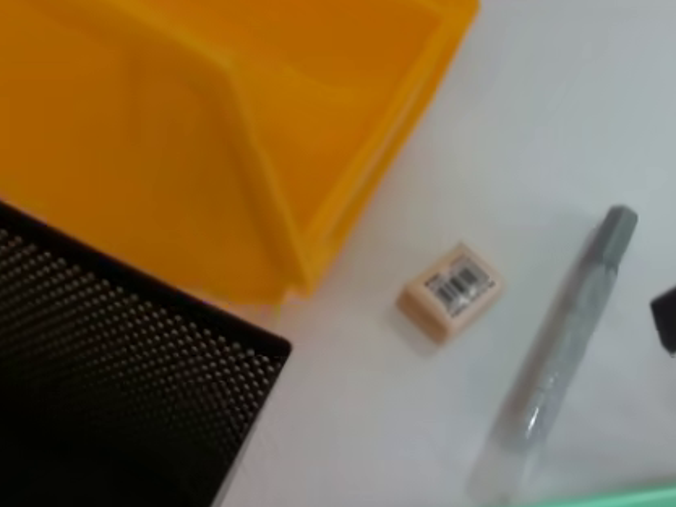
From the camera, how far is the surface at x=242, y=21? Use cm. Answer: 38.2 centimetres.
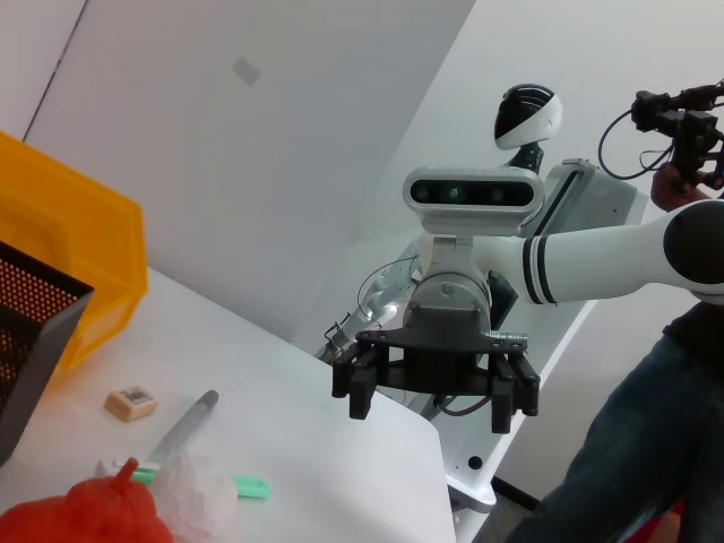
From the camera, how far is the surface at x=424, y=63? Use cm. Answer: 81.3 centimetres.
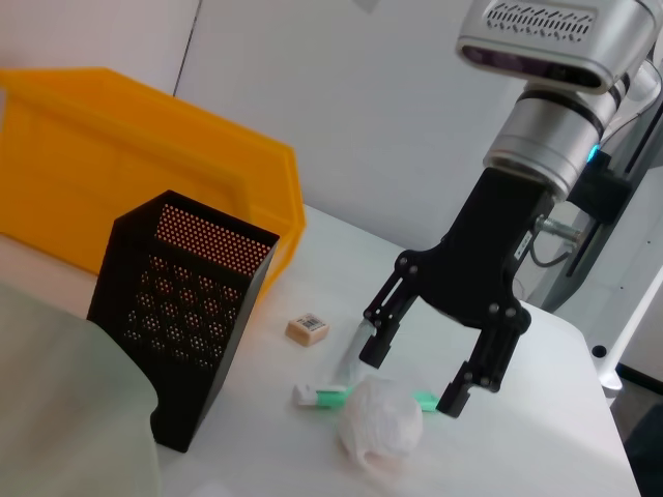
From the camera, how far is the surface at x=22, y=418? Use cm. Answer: 29.9 centimetres.
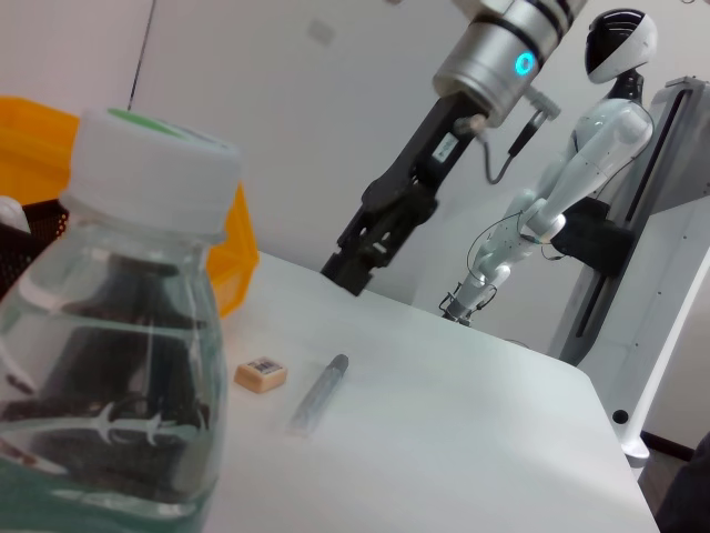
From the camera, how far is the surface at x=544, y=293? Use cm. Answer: 237.5 centimetres.
